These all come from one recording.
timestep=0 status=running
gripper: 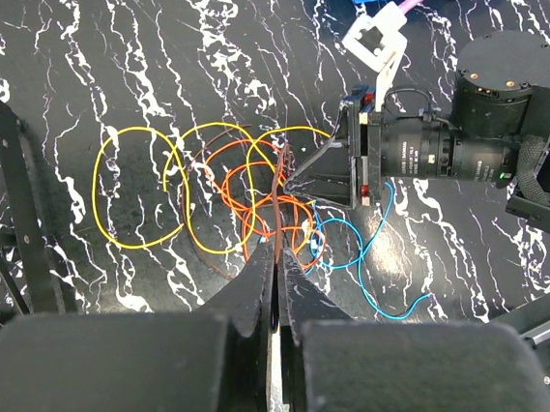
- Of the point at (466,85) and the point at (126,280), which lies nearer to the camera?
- the point at (466,85)
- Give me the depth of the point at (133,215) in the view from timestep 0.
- about 423 millimeters
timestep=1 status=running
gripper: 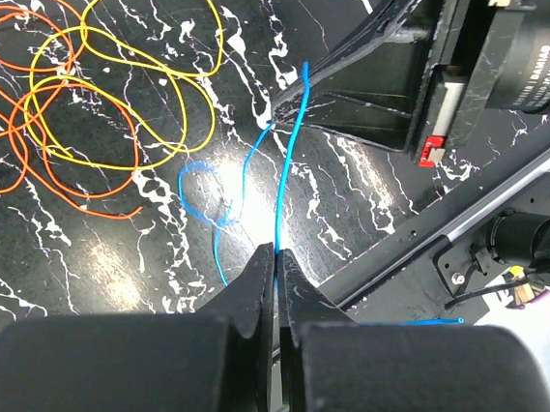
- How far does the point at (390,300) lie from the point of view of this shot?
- about 426 millimeters
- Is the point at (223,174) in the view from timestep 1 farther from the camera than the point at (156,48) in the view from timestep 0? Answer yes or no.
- no
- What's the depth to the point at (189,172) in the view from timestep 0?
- about 444 millimeters
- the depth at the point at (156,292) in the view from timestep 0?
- about 412 millimeters
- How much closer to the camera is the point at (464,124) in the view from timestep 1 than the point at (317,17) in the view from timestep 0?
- 349 millimeters
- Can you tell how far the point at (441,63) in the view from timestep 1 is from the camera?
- about 161 millimeters
